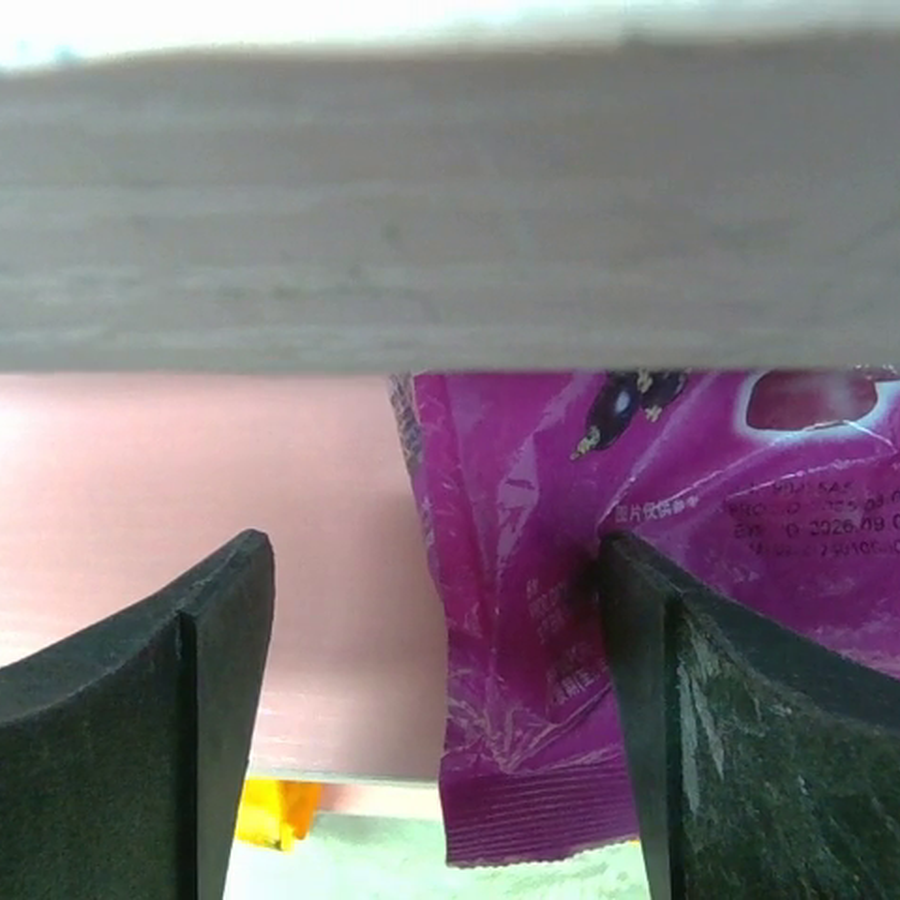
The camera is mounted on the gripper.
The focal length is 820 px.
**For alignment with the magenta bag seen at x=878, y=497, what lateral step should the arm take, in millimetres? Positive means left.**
-73

